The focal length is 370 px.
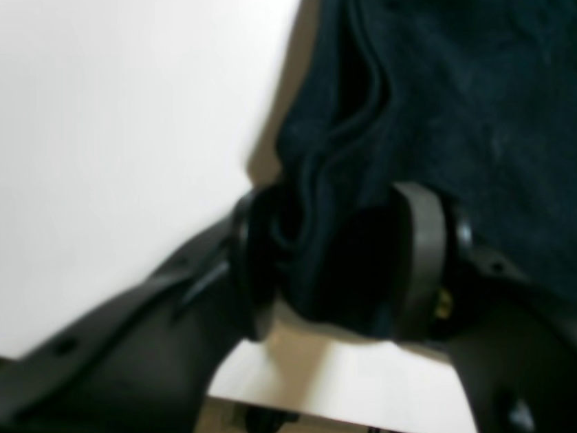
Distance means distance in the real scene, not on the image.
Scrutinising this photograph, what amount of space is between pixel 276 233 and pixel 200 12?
60mm

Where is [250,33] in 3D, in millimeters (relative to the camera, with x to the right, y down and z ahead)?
(-10, -49, 105)

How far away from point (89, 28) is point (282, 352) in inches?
3.98

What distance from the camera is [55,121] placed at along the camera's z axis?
0.100m

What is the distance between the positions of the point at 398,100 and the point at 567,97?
0.224 ft

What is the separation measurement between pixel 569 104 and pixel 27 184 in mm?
166

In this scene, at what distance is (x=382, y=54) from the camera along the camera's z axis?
10.2cm

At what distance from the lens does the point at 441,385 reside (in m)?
0.130

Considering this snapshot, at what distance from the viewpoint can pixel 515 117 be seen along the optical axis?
117 mm

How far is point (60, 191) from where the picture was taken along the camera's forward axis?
103mm

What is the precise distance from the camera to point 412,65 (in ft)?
0.348

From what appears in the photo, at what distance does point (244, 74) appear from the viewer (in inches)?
4.17

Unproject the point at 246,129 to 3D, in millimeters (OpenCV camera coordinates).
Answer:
(-11, -24, 108)

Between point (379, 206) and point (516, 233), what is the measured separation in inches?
2.21

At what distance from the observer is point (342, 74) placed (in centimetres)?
10.2

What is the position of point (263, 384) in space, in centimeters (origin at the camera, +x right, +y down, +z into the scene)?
(-0.8, 5.3, 11.8)

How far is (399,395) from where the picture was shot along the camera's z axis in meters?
0.128

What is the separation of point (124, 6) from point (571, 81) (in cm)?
13.9
